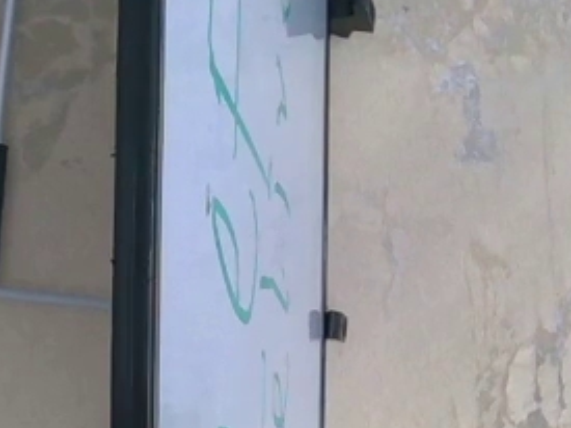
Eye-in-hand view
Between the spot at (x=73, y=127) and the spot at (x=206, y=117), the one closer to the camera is the spot at (x=206, y=117).
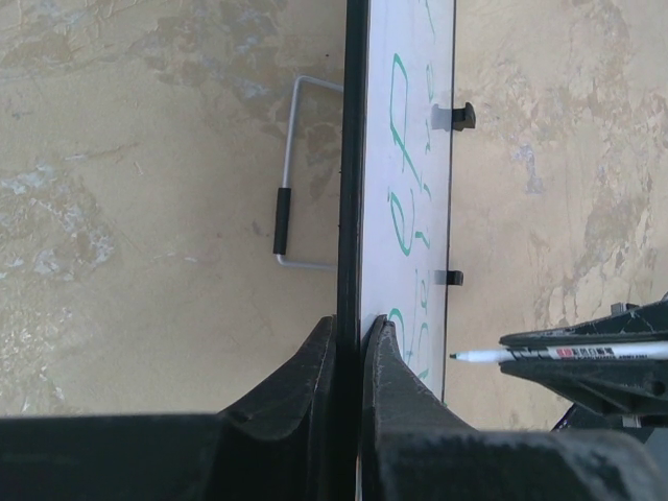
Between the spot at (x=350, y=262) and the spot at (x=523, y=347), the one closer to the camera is the spot at (x=350, y=262).
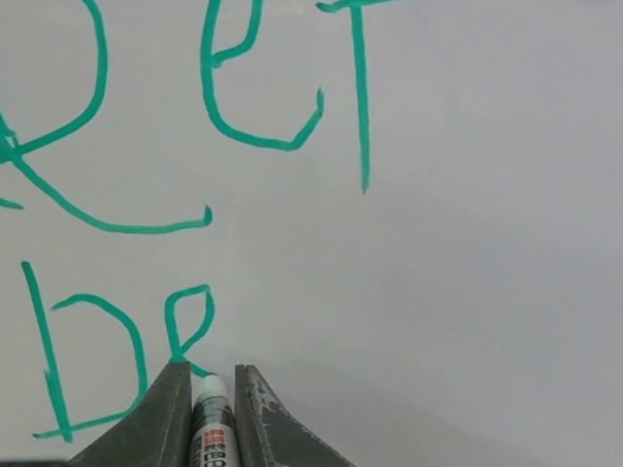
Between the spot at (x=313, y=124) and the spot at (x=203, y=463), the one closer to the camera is the spot at (x=203, y=463).
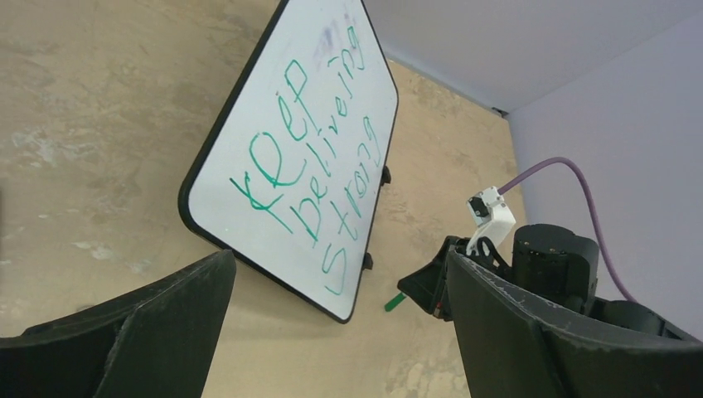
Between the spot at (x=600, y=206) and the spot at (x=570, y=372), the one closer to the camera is the spot at (x=570, y=372).
